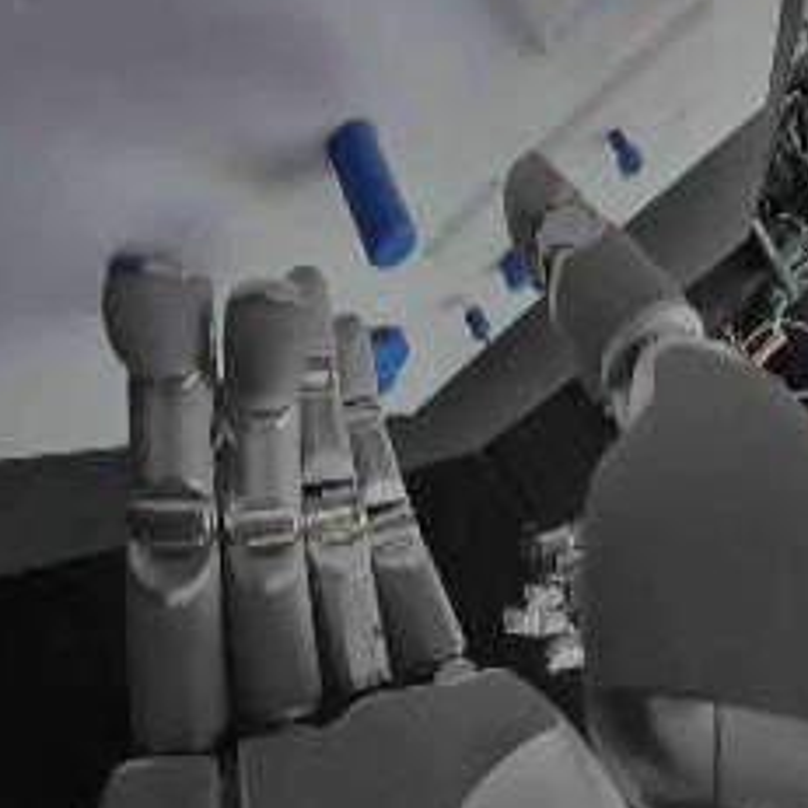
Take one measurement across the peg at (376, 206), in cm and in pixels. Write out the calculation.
Actual size ≈ 4.6 cm
Opposite edges: (342, 122), (400, 265)
Apparent size = √((400 - 342)² + (265 - 122)²) = 154 px
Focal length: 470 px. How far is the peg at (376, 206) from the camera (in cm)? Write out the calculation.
Distance from the camera = focal length · actual size / apparent size = 470 · 4.6 / 154 = 14.0 cm
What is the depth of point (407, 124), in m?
0.166
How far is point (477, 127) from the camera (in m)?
0.186
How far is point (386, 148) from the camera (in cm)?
17.1
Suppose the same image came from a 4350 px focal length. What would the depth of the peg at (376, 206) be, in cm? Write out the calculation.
Distance from the camera = focal length · actual size / apparent size = 4350 · 4.6 / 154 = 129.9 cm
